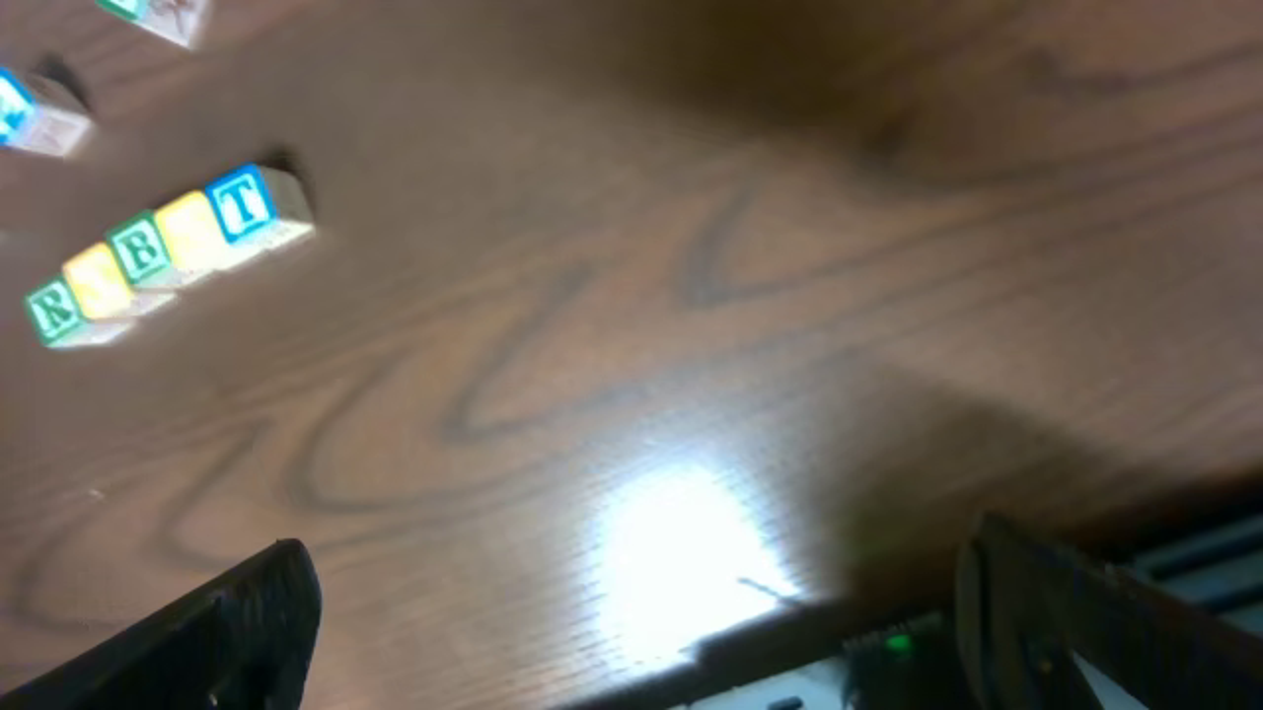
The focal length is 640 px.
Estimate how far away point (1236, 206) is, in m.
0.26
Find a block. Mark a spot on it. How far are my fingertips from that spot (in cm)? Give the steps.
Where the fingertips would meet: at (624, 587), depth ≈ 9.5 cm
Block: at (46, 125), depth ≈ 32.6 cm
Ahead = object depth - fingertip depth = 32.6 - 9.5 = 23.1 cm
Right of the fingertips ≈ -29.7 cm
Down from the fingertips ≈ -15.2 cm
Distance = √(ahead² + right² + down²) = √(23.1² + (-29.7)² + (-15.2)²) = 40.6 cm
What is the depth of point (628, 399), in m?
0.31
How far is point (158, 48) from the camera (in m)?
0.33
